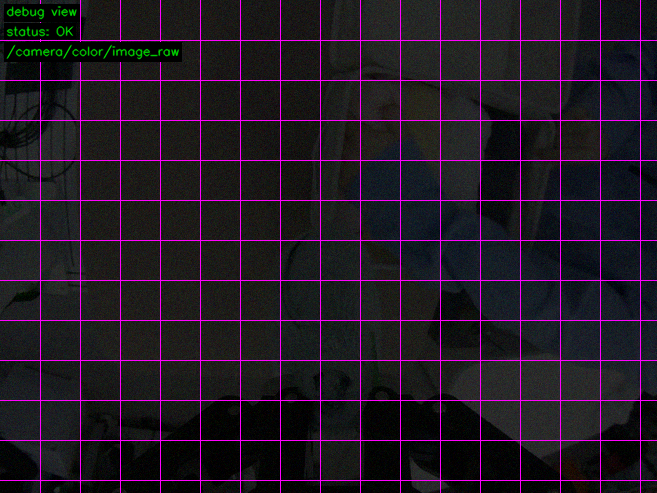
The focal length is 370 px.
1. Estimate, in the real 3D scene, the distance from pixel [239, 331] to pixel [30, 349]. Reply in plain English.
Around 173.8 cm, point to point.
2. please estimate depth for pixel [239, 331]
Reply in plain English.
It's 59.7 cm away.
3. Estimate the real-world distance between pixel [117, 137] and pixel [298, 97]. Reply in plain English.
About 25.0 cm.
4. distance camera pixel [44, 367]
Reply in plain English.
Its depth is about 154.0 cm.
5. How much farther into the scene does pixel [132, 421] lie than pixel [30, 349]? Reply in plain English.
Roughly 34.3 cm farther from the camera.
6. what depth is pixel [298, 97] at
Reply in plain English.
It's 45.5 cm away.
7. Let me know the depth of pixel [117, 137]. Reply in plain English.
Somewhere near 42.6 cm.
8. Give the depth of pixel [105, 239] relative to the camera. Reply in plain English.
That's 48.2 cm.
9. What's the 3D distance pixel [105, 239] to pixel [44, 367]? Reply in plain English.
Close to 173.7 cm.
